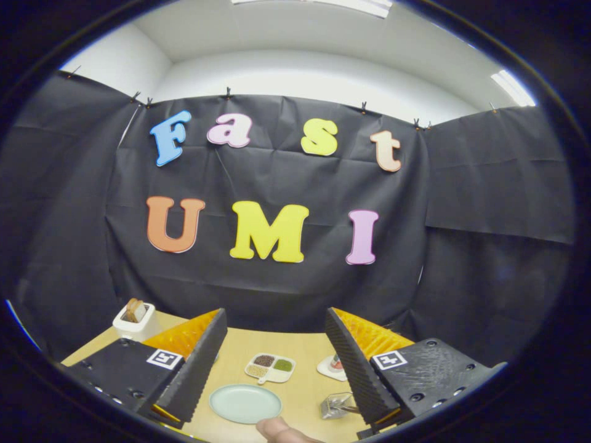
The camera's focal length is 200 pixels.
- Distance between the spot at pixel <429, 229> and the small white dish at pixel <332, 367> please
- 89.3 cm
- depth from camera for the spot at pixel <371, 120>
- 96.3 cm
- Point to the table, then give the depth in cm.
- <266, 344>, 65.9 cm
